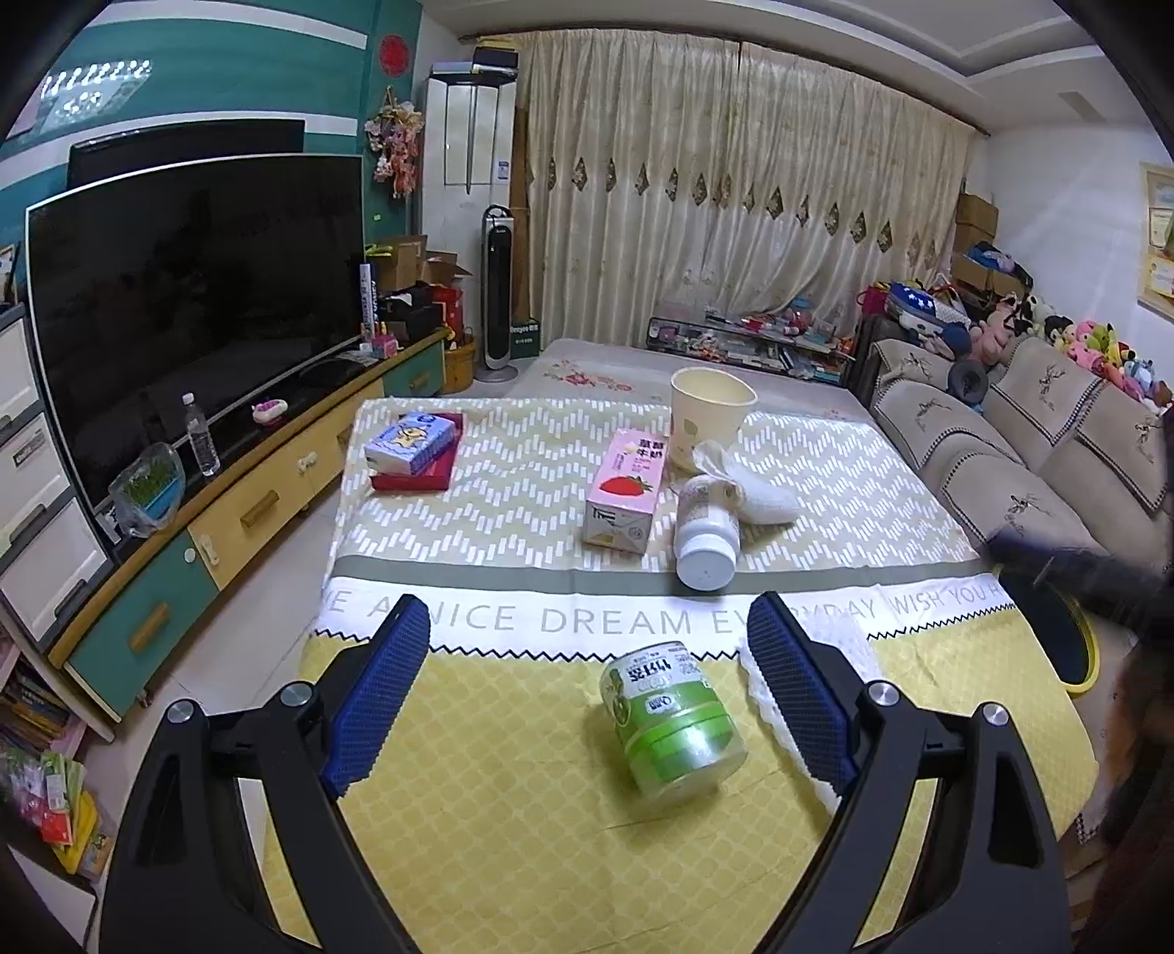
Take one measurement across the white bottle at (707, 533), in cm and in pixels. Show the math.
Actual size ~ 4.3 cm
Endpoints: (675, 533), (739, 533)
Apparent size = 739 - 675 = 64 px
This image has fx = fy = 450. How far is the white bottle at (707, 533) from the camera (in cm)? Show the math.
Depth = focal length * actual size / apparent size = 450 * 4.3 / 64 = 30.2 cm
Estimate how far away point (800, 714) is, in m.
0.078
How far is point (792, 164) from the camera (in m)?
2.003
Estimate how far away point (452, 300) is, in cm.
211.4
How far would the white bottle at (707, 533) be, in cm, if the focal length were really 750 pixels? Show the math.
Depth = focal length * actual size / apparent size = 750 * 4.3 / 64 = 50.4 cm
